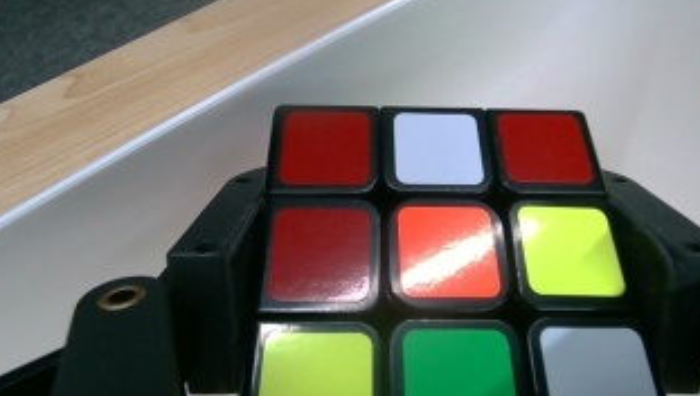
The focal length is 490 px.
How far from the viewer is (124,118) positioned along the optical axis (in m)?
0.266

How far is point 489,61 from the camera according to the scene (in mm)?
145

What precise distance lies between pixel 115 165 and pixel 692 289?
9.8cm

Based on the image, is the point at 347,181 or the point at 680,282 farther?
the point at 347,181

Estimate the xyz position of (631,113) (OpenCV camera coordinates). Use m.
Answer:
(0.112, -0.034, 0.186)

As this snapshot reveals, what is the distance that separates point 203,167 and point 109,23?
45.63 inches

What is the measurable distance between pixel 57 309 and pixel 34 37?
3.955 feet

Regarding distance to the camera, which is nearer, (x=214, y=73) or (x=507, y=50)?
(x=507, y=50)

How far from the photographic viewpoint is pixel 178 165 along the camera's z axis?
0.343 feet

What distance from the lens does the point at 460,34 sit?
0.124 m

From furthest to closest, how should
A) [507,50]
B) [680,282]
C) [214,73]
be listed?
[214,73], [507,50], [680,282]

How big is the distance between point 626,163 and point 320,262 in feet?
0.591

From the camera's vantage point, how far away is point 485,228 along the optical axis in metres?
0.082

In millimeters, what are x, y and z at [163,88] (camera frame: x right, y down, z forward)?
(-102, -60, 272)

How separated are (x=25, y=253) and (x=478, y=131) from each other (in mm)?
91

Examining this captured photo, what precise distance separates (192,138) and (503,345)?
70 millimetres

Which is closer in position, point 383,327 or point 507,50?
point 383,327

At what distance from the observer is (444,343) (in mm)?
72

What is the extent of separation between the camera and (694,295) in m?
0.067

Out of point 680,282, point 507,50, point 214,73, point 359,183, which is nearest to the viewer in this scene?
point 680,282

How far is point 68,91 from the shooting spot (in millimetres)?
273

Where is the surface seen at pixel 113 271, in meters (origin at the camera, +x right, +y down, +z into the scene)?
(-0.057, 0.018, 0.122)

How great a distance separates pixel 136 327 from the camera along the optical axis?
0.063 m
